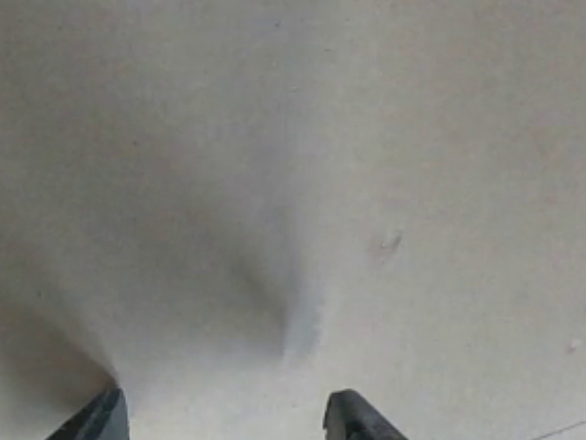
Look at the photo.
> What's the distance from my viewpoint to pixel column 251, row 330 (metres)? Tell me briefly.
It's 0.150 meters away.
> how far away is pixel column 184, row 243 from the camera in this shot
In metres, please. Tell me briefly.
Approximately 0.133 meters.
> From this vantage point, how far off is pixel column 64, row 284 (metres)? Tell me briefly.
About 0.128 meters from the camera.
